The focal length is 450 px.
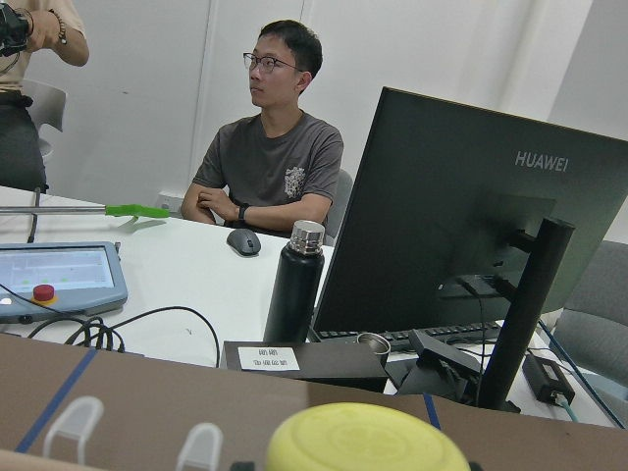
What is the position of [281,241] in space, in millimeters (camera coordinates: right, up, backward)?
(-89, -21, -1186)

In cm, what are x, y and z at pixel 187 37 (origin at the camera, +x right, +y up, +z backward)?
(-59.9, 92.4, -213.5)

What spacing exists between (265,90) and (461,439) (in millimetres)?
1040

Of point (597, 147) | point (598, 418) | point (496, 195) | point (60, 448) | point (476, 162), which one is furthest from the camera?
point (598, 418)

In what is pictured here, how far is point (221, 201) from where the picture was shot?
1.422m

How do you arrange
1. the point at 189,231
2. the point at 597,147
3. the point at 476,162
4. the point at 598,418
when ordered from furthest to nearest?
the point at 189,231, the point at 598,418, the point at 597,147, the point at 476,162

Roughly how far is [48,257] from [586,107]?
1.763 metres

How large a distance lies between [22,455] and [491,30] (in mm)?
2121

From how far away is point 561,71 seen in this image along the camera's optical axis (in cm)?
162.7

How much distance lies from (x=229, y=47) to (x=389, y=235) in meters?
1.902

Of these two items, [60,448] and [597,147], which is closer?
[60,448]

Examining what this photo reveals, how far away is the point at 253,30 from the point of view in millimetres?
2142

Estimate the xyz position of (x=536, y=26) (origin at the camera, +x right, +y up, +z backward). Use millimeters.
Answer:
(893, 837, -1829)

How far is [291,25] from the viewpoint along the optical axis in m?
1.258

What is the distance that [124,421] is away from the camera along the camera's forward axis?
43.7cm

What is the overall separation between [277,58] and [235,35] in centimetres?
105.8

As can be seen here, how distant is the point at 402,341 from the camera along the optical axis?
830 mm

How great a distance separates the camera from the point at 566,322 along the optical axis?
149.5 centimetres

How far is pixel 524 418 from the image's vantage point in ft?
1.845

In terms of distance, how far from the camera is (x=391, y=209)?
1.772 feet

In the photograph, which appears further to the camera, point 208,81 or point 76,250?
point 208,81

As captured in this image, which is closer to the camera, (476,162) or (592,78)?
(476,162)

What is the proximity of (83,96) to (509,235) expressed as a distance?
2.216 metres
